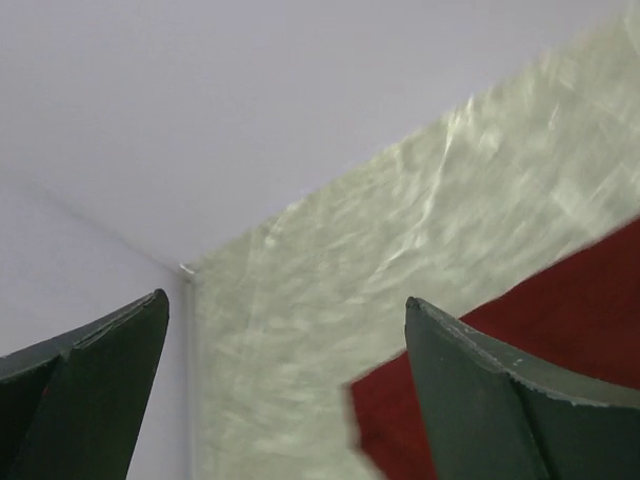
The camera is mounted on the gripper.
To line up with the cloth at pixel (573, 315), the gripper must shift right.
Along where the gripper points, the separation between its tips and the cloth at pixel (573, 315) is 3.9 in.
